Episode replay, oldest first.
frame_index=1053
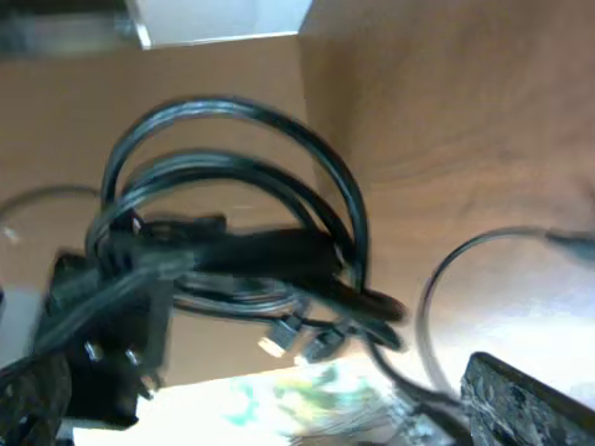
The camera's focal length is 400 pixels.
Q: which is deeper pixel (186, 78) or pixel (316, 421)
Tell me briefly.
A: My answer is pixel (316, 421).
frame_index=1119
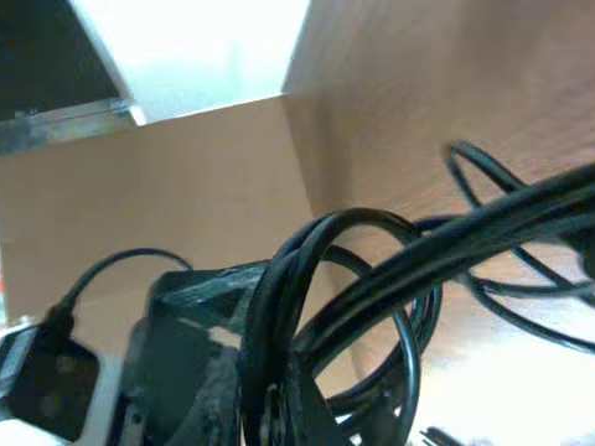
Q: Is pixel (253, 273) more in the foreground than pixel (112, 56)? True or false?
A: true
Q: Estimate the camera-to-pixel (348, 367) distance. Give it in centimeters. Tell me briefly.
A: Pixel (348, 367) sits about 95.0 cm away.
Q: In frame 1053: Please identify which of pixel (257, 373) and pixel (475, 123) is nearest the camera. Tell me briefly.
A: Pixel (475, 123), I think.
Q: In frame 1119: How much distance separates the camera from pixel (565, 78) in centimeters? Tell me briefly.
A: Close to 28.8 cm.
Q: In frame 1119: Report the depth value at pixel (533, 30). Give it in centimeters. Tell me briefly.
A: Roughly 30.3 cm from the viewpoint.
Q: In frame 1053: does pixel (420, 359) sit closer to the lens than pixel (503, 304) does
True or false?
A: false
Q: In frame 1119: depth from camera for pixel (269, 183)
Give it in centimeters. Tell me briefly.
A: About 100.2 cm from the camera.
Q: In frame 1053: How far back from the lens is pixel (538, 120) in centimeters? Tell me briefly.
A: It's about 33.9 cm away.
